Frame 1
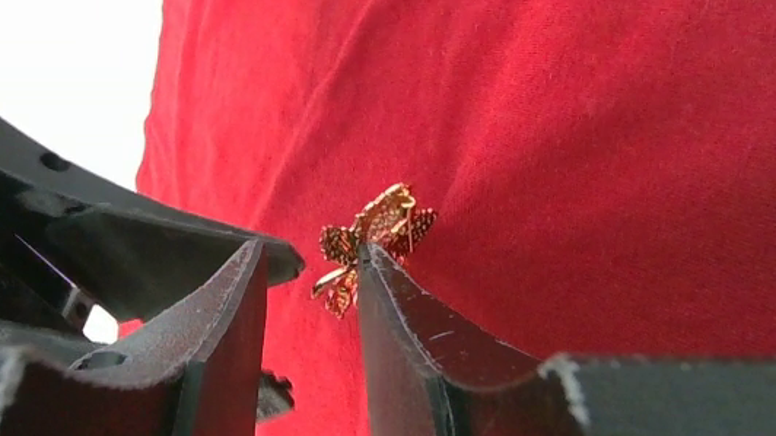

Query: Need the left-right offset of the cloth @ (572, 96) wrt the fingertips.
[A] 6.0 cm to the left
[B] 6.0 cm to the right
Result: B
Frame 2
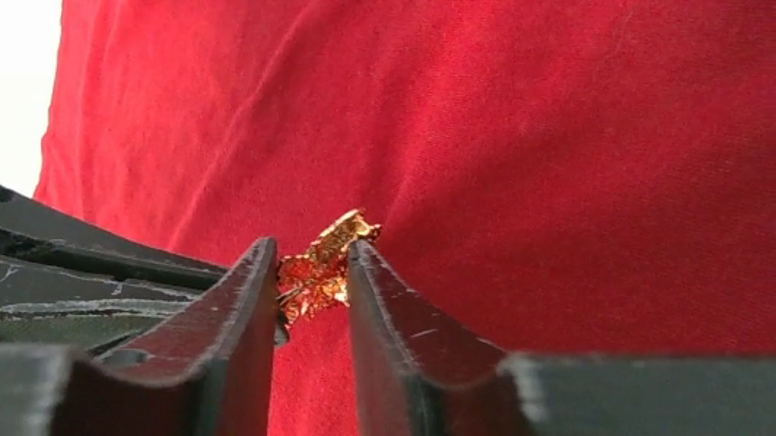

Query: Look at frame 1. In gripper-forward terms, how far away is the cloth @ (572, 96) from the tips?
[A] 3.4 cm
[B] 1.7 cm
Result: B
